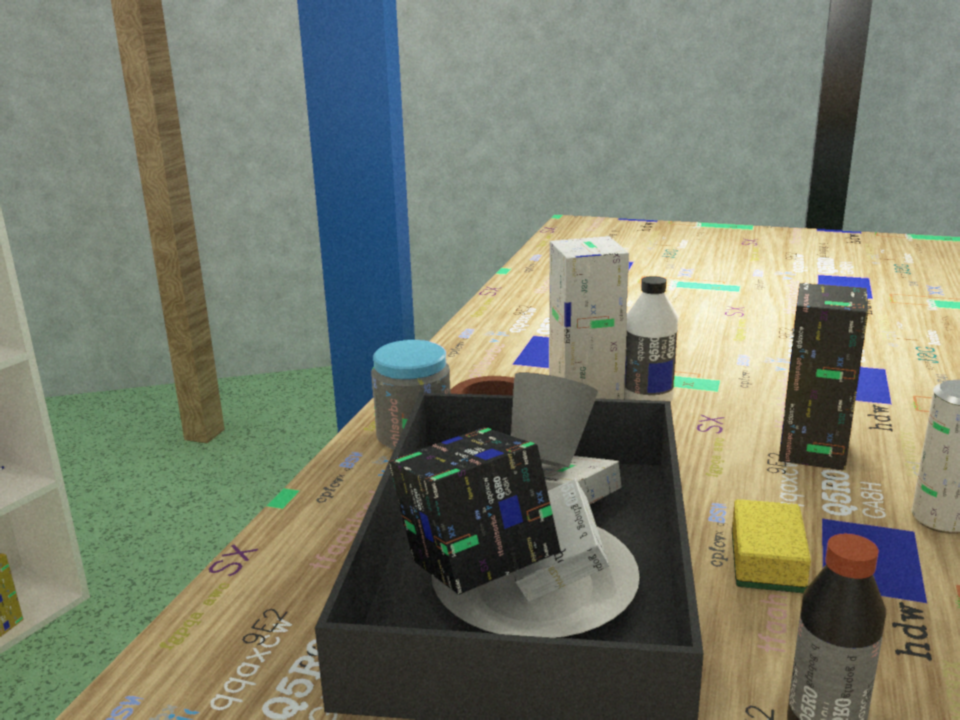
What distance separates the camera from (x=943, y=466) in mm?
828

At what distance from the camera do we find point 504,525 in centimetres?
70.4

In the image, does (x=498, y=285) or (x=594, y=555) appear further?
(x=498, y=285)

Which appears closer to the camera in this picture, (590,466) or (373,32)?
(590,466)

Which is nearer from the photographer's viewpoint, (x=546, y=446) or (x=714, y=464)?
(x=546, y=446)

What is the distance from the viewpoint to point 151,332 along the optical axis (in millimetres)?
3324

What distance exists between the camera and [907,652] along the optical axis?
2.326 ft

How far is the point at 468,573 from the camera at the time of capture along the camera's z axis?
2.278 feet

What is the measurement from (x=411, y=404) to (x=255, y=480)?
1.881 metres

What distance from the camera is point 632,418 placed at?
3.137 ft

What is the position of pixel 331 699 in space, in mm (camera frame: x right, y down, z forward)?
(-105, 240, 661)

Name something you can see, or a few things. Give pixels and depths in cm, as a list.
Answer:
- sponge (770,546): 78.1 cm
- cup (551,414): 85.4 cm

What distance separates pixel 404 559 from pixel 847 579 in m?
0.388

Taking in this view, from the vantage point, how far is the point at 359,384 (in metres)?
2.189

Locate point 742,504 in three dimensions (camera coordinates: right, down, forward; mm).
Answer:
(237, 130, 842)

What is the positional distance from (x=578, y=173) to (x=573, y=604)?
2.855m

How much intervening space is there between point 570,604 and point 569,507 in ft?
0.264

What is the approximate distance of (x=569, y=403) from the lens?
856 mm
